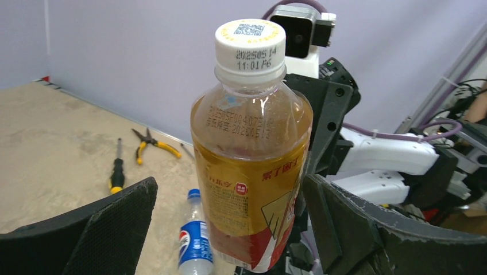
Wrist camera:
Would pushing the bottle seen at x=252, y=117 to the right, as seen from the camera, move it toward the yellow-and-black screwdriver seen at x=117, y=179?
no
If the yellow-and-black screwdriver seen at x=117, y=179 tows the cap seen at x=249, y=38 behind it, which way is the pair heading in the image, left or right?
left
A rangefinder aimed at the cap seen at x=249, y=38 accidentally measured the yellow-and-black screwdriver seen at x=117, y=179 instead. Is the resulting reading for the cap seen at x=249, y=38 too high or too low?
too high
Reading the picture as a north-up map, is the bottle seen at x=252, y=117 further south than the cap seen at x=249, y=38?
yes
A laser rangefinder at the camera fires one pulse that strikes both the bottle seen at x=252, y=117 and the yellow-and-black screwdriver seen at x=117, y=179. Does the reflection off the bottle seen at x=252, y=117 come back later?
no
